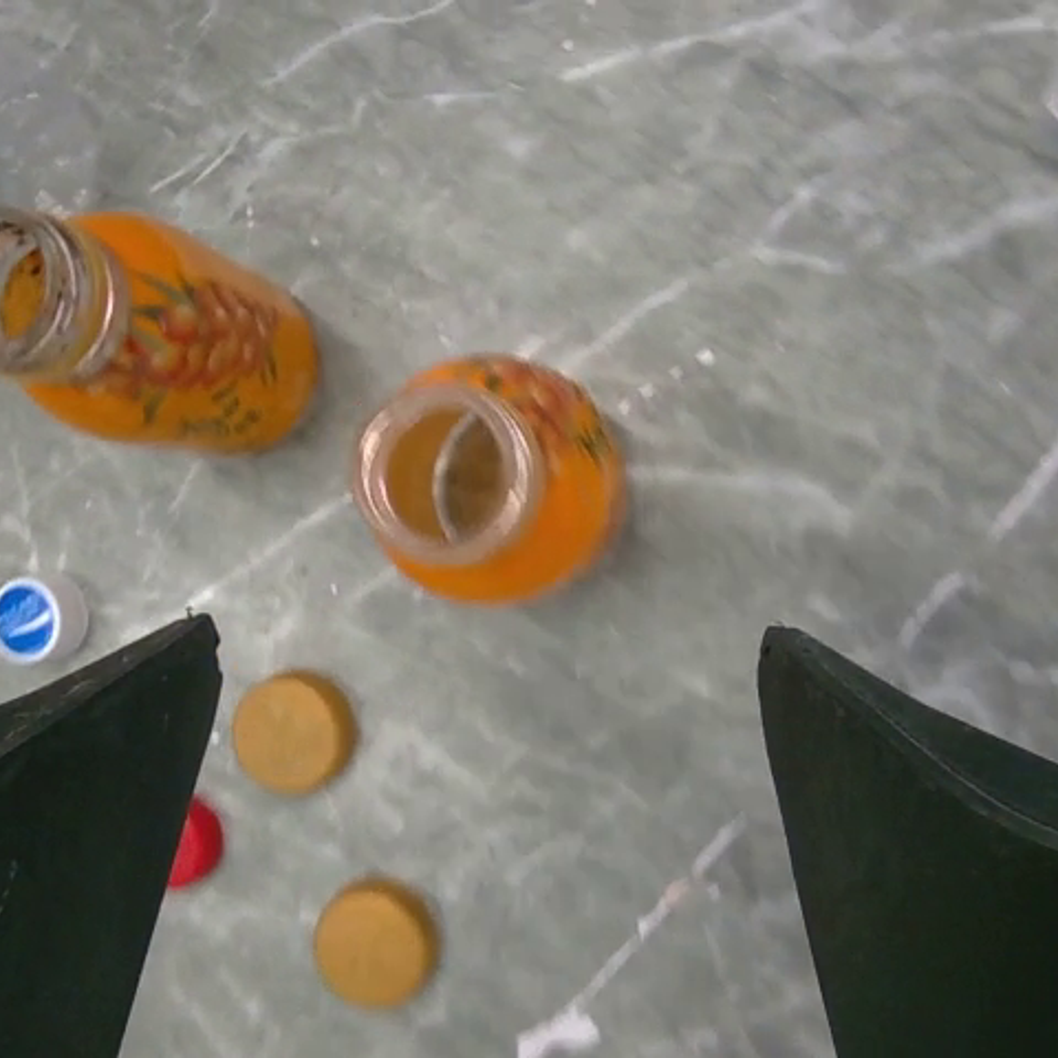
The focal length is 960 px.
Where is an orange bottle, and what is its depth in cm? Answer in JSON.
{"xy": [148, 340], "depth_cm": 24.2}
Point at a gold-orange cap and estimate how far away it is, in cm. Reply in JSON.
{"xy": [292, 726], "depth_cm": 31.6}
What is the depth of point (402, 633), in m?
0.320
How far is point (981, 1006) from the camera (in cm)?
7.6
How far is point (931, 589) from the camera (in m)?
0.288
